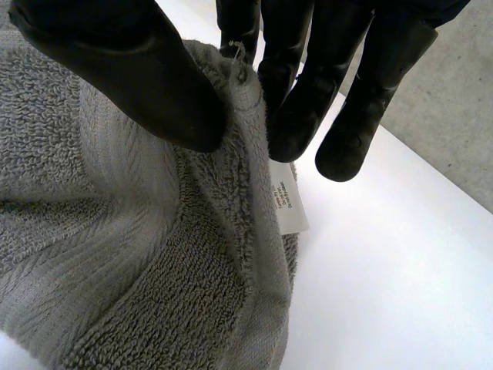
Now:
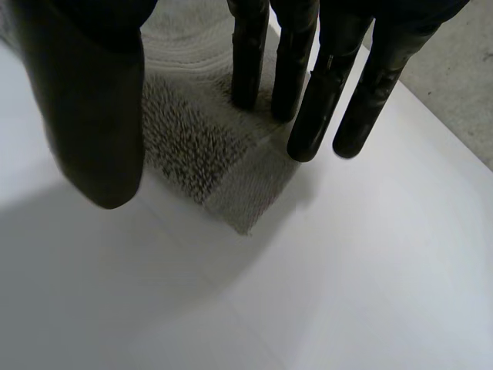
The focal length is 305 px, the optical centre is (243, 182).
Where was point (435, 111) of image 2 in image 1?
[458, 182]
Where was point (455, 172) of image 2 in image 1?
[489, 252]
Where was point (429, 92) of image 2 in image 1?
[449, 164]
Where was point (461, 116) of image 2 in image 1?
[487, 188]
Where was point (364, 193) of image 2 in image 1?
[389, 295]
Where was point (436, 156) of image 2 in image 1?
[465, 237]
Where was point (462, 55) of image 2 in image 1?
[479, 129]
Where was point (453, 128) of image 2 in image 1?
[480, 199]
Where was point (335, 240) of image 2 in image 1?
[361, 359]
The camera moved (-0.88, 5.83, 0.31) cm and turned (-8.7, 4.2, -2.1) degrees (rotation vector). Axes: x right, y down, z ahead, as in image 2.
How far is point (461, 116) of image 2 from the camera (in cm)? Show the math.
In image 1: (487, 188)
Lens distortion: small
With the camera's turn undone = (487, 188) rotated by (8.7, -4.2, 2.1) degrees = (454, 151)
Shift in y = 151 - 116 = 35 px
Pixels from centre = 151 - 182 = -31 px
Depth = (focal length × move down - pixels from centre × move ahead) / shift = (305 × 5.83 - (-31) × 0.31) / 35 = (1778.15 - (-9.61)) / 35 = 1787.76 / 35 = 51.1 cm
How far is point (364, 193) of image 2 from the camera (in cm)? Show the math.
In image 1: (389, 295)
Lens distortion: small
With the camera's turn undone = (389, 295) rotated by (8.7, -4.2, 2.1) degrees = (354, 247)
Shift in y = 247 - 193 = 54 px
Pixels from centre = 247 - 182 = 65 px
Depth = (focal length × move down - pixels from centre × move ahead) / shift = (305 × 5.83 - 65 × 0.31) / 54 = (1778.15 - 20.15) / 54 = 1758 / 54 = 32.6 cm
